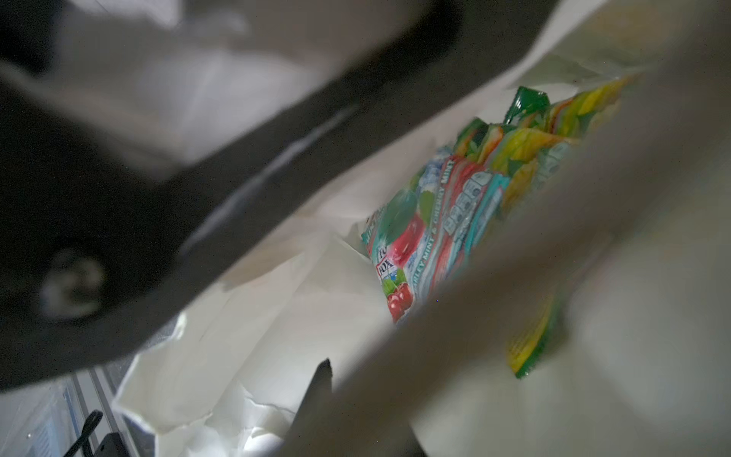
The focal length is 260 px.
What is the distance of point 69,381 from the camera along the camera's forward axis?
41.3cm

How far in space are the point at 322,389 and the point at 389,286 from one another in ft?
0.46

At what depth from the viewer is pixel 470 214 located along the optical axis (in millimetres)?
161

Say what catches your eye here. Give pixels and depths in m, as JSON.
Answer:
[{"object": "green-yellow packet", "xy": [525, 138], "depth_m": 0.155}]

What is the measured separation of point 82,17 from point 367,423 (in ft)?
0.49

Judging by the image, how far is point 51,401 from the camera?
40.8 cm

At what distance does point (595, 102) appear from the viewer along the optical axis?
0.482ft

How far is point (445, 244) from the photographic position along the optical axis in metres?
0.17

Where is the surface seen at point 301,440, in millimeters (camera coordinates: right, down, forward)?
(-11, 48, 62)

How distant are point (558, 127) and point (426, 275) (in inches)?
4.72

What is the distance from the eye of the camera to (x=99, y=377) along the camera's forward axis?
38.9cm

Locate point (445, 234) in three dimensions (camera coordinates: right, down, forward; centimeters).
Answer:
(6.5, 0.4, 17.3)

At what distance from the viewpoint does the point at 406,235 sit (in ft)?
0.68

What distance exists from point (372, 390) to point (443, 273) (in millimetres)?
84

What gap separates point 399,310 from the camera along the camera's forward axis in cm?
19.5
